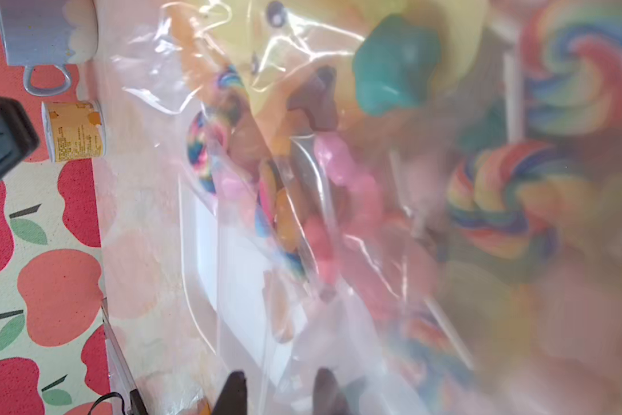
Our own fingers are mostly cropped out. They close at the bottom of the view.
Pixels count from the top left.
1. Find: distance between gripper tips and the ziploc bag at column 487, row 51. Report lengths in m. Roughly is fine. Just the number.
0.09
